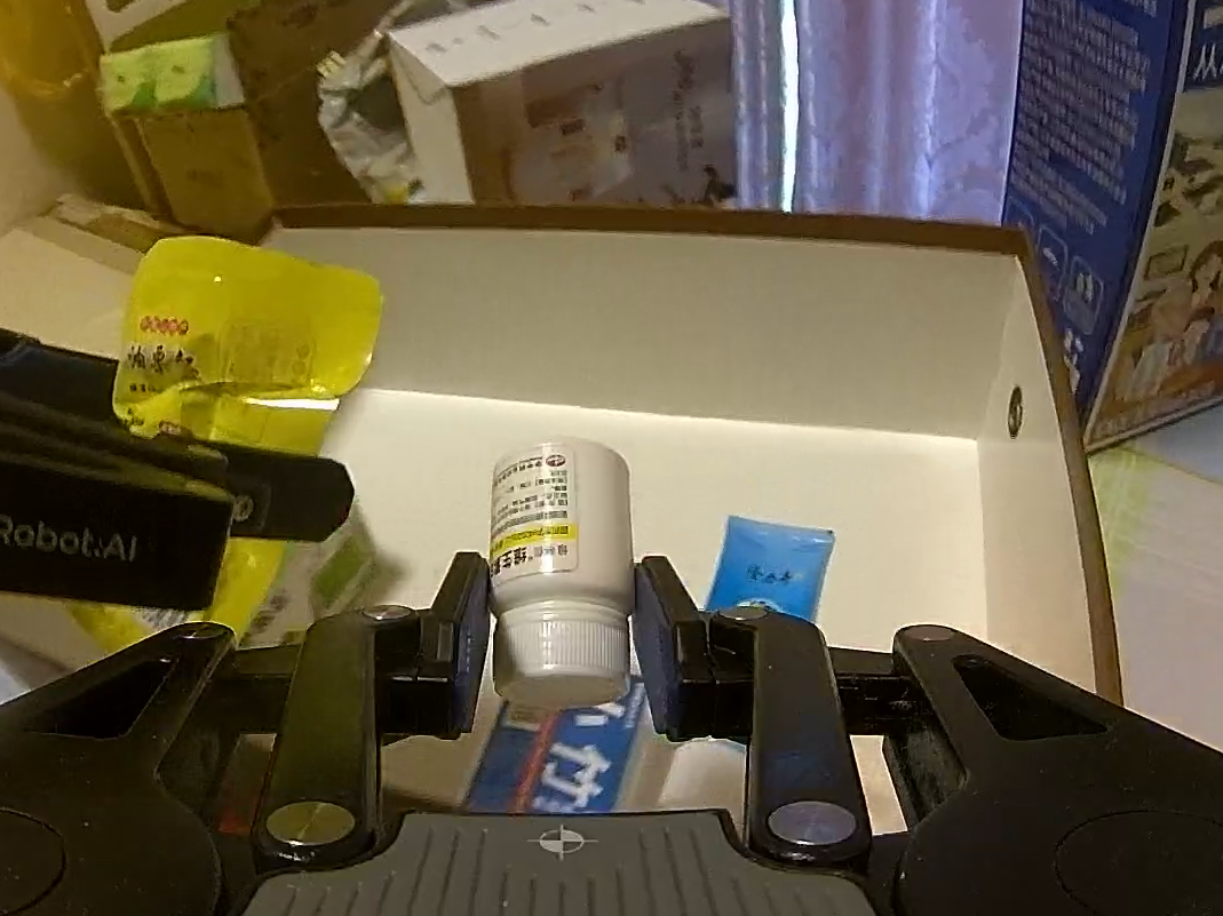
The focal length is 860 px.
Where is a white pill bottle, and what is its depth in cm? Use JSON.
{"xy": [558, 496], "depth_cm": 13.8}
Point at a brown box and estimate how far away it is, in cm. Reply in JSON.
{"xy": [208, 170], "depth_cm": 112.9}
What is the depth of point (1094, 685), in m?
0.169
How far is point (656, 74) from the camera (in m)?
0.481
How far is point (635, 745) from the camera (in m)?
0.259
